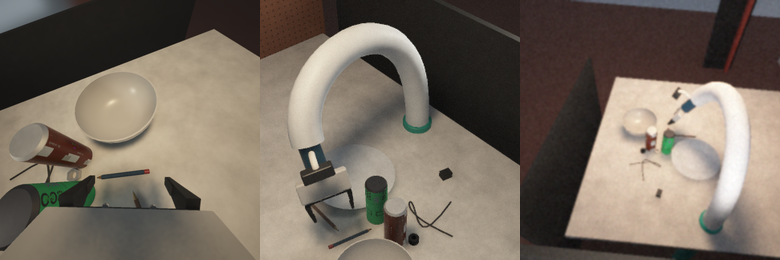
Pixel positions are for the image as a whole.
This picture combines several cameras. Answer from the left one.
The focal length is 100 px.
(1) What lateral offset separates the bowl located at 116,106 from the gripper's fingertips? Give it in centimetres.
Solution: left 4.1 cm
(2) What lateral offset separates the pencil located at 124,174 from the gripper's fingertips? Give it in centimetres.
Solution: left 1.2 cm
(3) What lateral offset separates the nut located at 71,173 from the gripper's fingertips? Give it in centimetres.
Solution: left 13.2 cm
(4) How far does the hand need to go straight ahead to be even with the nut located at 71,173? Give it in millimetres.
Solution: 105 mm
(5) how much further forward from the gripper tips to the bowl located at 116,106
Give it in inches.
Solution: 7.4 in
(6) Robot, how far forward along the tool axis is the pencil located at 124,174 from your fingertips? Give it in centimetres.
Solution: 8.9 cm
